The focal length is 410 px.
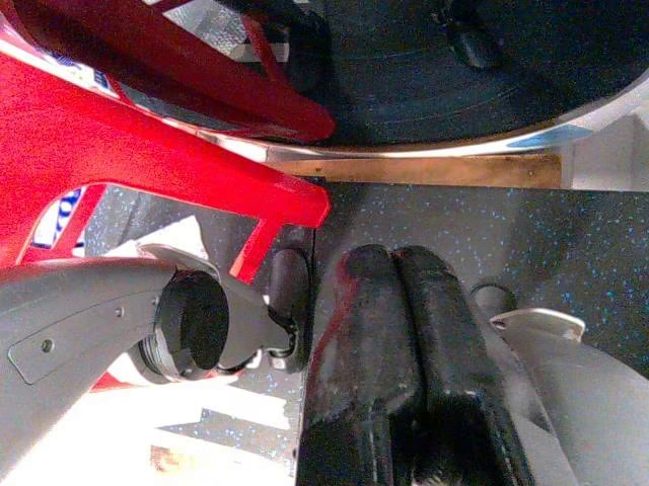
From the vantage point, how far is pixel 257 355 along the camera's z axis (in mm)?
407

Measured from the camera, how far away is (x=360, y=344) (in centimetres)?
6.1

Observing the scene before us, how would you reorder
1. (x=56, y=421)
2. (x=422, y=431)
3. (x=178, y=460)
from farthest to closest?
(x=178, y=460) > (x=56, y=421) > (x=422, y=431)

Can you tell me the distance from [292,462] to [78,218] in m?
0.50

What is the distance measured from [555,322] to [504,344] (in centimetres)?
19.6

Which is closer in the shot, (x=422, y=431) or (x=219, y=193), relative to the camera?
(x=422, y=431)

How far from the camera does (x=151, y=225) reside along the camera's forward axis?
2.325 ft

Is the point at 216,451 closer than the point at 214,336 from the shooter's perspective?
No

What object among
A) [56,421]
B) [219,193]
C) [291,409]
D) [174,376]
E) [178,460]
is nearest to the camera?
[56,421]

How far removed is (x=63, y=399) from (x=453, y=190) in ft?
1.72

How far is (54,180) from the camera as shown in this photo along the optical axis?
28.2cm

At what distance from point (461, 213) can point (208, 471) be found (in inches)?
24.09

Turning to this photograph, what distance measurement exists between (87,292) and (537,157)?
2.057 ft

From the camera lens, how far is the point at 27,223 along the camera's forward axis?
10.96 inches

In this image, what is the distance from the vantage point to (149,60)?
0.33 m

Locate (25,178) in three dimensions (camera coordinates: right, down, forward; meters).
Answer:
(-0.197, -0.040, 0.267)

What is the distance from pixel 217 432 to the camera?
2.166ft

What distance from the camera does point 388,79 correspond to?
54.9 cm

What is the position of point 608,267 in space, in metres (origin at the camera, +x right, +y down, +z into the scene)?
(0.373, 0.038, 0.535)

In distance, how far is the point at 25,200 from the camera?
0.891 feet

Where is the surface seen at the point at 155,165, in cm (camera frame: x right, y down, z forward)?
(-14.2, -6.2, 34.1)

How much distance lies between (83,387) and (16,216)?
0.15 m

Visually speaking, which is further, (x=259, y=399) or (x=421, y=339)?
(x=259, y=399)
